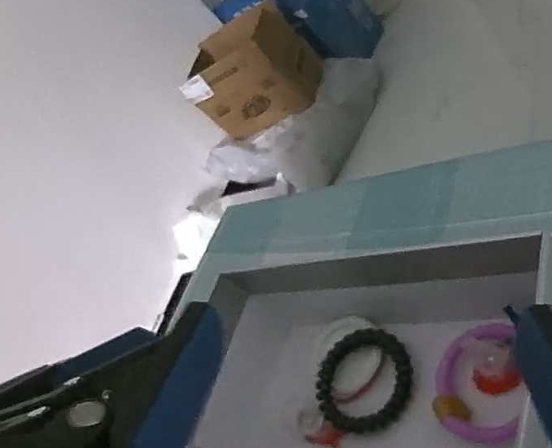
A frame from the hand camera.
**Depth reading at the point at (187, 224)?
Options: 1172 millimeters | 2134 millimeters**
1172 millimeters

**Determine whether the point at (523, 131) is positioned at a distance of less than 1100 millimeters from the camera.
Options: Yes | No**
Yes

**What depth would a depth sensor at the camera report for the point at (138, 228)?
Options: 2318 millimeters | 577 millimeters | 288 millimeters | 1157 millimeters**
1157 millimeters

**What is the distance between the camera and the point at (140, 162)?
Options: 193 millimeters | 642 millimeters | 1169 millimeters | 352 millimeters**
1169 millimeters

